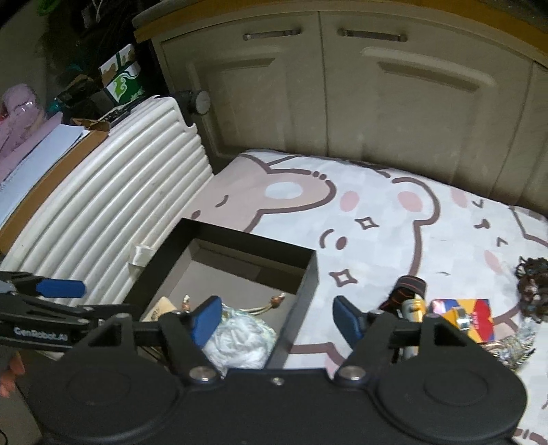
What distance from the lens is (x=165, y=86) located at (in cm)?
49.1

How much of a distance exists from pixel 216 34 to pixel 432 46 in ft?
1.220

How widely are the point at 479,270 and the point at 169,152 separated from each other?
52.8cm

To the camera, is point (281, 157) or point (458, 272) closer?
point (458, 272)

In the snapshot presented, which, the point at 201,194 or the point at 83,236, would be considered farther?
the point at 201,194

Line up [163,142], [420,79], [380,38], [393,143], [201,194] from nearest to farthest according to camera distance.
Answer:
[380,38] < [420,79] < [163,142] < [393,143] < [201,194]

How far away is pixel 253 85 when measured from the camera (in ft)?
1.400

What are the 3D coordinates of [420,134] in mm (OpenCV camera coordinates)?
(246, -180, 369)

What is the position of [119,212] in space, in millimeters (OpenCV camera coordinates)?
(-246, -39, 336)

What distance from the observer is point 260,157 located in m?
0.507

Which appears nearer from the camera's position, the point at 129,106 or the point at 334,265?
the point at 334,265

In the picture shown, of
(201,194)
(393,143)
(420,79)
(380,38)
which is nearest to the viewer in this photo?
(380,38)

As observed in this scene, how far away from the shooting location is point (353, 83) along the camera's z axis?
0.355 meters

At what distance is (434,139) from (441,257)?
210 millimetres

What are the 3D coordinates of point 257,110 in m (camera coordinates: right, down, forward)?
(-0.044, -0.260, 0.471)

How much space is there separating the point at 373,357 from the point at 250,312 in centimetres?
26.0

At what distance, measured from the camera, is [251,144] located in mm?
548

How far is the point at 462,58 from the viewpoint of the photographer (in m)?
0.229

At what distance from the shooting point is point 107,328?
0.070m

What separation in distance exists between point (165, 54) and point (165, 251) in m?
0.445

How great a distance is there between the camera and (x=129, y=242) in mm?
367

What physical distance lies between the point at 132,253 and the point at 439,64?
1.864 ft

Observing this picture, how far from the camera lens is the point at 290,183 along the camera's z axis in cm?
44.8
